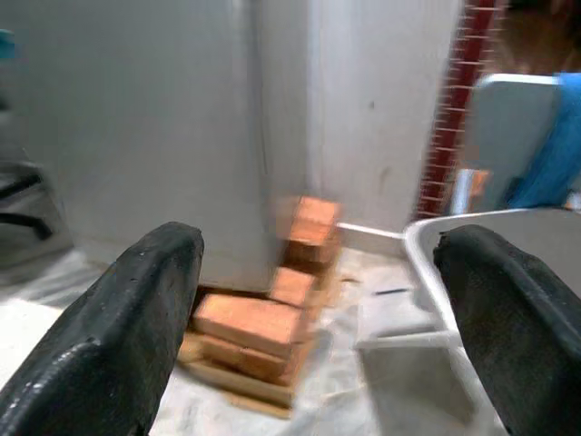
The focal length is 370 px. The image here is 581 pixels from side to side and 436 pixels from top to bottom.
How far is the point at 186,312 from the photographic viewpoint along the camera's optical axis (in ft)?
0.300

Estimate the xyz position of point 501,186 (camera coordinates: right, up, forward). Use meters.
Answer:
(0.414, 0.055, 0.703)

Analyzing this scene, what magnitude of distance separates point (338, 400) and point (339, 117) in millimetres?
674

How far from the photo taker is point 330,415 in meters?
0.776

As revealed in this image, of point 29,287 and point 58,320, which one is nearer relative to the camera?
point 58,320

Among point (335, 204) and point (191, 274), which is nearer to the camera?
point (191, 274)

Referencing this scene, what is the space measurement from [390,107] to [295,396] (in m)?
0.711

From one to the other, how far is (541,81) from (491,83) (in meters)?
0.069

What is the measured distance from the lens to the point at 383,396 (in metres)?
0.804

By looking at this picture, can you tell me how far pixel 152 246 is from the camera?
0.077 metres

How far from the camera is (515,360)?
0.228 ft

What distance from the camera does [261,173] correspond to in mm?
614

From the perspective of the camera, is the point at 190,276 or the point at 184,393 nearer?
the point at 190,276

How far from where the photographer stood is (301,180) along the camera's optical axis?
981 millimetres

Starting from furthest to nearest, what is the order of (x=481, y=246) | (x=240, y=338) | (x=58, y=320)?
(x=240, y=338) → (x=481, y=246) → (x=58, y=320)

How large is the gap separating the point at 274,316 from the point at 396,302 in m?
0.377

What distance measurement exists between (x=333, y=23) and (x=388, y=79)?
0.594 feet

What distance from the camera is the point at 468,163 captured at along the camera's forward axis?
0.720m

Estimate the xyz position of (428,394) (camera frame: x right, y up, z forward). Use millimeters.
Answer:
(312, -403, 810)

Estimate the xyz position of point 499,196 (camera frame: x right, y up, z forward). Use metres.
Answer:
(0.420, 0.036, 0.720)

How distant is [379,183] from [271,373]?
0.569 m

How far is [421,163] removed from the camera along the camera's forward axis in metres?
0.943

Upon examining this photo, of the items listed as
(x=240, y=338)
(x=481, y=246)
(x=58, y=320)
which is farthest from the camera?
(x=240, y=338)
